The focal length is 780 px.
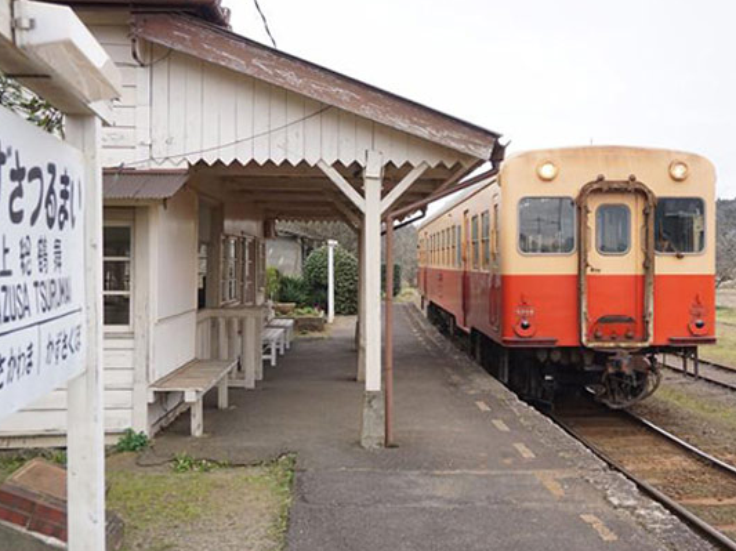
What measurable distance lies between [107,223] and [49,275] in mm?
4436

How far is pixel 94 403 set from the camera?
3.27 metres

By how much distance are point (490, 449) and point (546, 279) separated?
104 inches

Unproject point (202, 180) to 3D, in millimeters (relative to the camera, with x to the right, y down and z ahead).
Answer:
(-1866, -1073, 8748)

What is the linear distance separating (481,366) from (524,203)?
4.19 m

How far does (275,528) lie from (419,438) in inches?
101

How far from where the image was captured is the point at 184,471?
20.0ft

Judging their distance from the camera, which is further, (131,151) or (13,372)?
(131,151)

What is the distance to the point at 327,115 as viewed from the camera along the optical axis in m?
6.73

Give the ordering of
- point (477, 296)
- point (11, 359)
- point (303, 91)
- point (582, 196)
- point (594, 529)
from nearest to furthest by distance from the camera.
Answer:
point (11, 359), point (594, 529), point (303, 91), point (582, 196), point (477, 296)

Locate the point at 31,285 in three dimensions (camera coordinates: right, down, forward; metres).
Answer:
(-1.12, 0.03, 2.56)

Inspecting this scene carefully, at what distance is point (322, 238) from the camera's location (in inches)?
1202

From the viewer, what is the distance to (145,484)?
18.8 feet

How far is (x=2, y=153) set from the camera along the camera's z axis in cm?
233

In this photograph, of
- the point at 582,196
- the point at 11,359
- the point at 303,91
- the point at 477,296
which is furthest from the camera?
the point at 477,296

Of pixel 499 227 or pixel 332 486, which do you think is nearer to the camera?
pixel 332 486

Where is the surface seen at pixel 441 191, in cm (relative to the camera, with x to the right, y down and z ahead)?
(75, -86, 802)

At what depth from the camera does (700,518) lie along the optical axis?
6015mm

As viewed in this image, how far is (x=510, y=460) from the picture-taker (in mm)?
6457

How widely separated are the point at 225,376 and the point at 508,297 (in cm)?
327

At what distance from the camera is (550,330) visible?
8.84m

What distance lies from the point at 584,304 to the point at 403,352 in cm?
596

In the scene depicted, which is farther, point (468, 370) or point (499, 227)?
point (468, 370)
